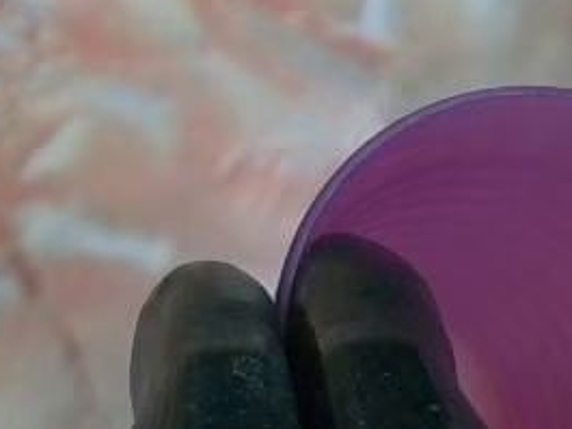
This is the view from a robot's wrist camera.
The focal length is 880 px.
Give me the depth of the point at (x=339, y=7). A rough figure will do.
Roughly 265 mm from the viewpoint.
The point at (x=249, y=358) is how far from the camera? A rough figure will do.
Approximately 72 mm.
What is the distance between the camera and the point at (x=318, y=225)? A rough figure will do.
About 105 mm.
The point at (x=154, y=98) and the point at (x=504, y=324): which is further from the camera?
The point at (x=154, y=98) is deeper.
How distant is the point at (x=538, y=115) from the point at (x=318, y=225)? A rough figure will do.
It comes to 35 mm.
